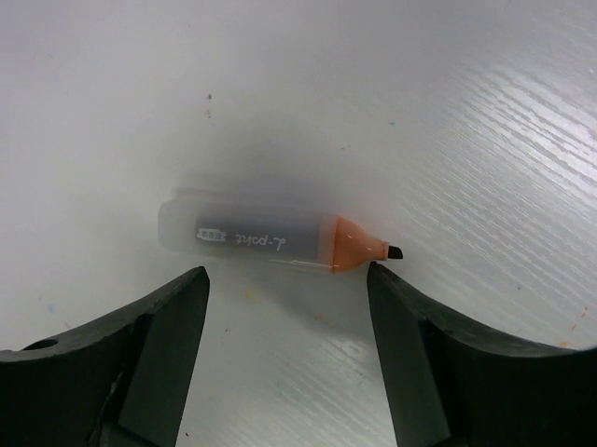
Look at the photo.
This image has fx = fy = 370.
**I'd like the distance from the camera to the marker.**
The marker sits about 15.2 cm away.

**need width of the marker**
It measures about 2.3 cm.

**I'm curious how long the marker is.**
Probably 10.6 cm.

